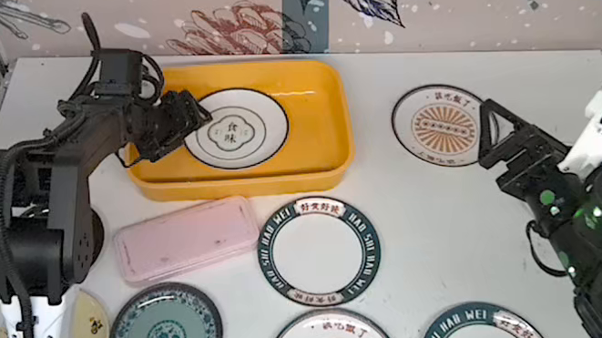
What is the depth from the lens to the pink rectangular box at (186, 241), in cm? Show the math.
Edges: (117, 266), (254, 216)
Physical size ≈ 20.7 cm
Apparent size = √((254 − 117)² + (266 − 216)²) = 146 px
Focal length ≈ 660 px
Depth = focal length × physical size ÷ apparent size = 660 × 20.7 ÷ 146 = 93.6 cm
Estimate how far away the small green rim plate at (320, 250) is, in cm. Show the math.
Edges: (258, 250), (382, 250)
Physical size ≈ 18.1 cm
Apparent size = 382 − 258 = 124 px
Depth = focal length × physical size ÷ apparent size = 660 × 18.1 ÷ 124 = 96.3 cm
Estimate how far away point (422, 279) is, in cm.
94.5
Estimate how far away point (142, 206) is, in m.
1.025
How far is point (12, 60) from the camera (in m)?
1.247
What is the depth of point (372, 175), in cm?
106.6
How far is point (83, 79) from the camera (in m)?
0.894
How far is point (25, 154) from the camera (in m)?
0.644
